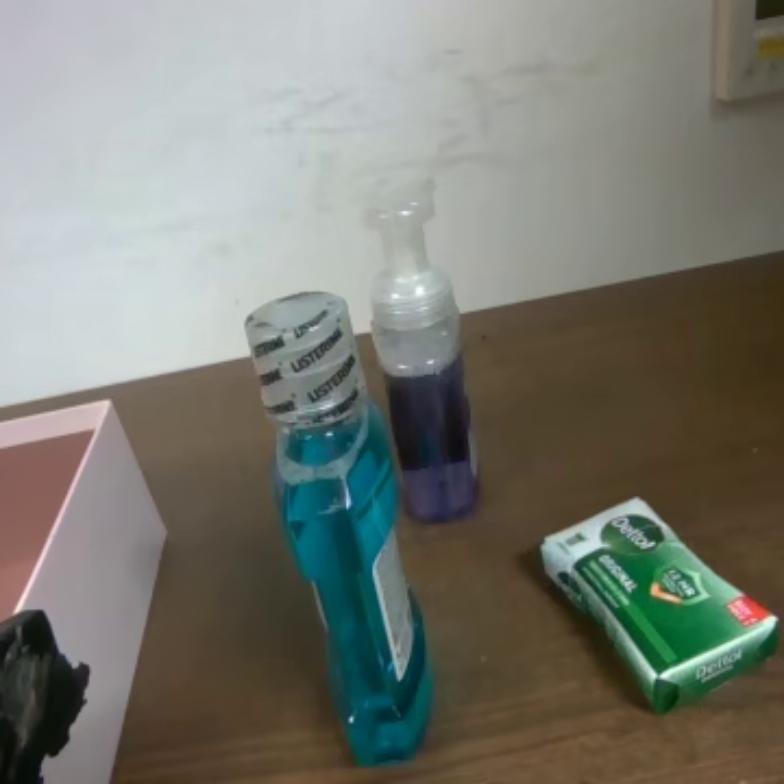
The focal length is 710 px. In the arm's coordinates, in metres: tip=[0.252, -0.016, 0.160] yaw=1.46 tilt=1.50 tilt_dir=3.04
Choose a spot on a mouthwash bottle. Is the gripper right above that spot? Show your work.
Mouthwash bottle: pixel (338, 488)
Spot straight below the gripper: below the picture
Gap right in the picture ≈ -0.026 m
Gap up in the picture ≈ 0.106 m
Picture right, in the arm's axes = (cos(yaw), sin(yaw)) = (cos(1.46), sin(1.46)) = (0.111, 0.994)
Picture up, in the arm's axes = (-sin(yaw), cos(yaw)) = (-0.994, 0.111)
Move = gap right × picture right + gap up × picture up = -0.026 × (0.111, 0.994) + 0.106 × (-0.994, 0.111) = (-0.108, -0.014) m
Goal = tip + move = (0.252, -0.016) + (-0.108, -0.014) = (0.144, -0.030) m
Length of the move = √((-0.108)² + (-0.014)²) = 0.109 m
Lined up (within 0.02 m)? 0.109 ≥ 0.02, so no
